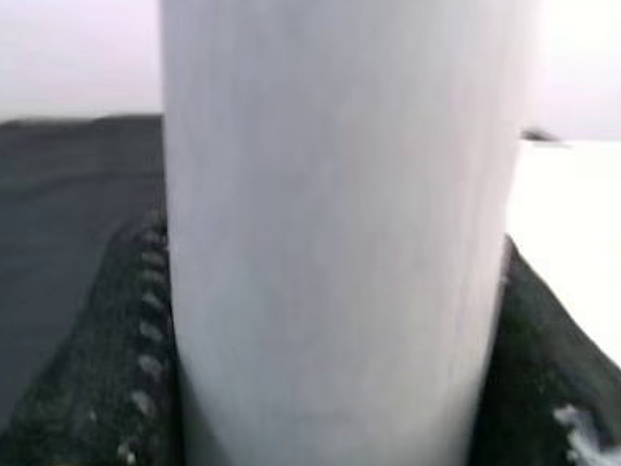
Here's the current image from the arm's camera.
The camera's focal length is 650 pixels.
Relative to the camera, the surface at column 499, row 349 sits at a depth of 6.8 centimeters.
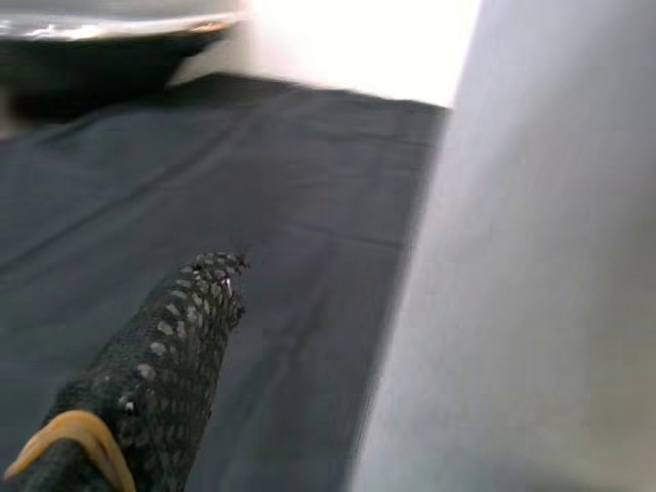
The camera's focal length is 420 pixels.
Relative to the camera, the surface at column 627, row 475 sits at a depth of 6.2 centimeters.
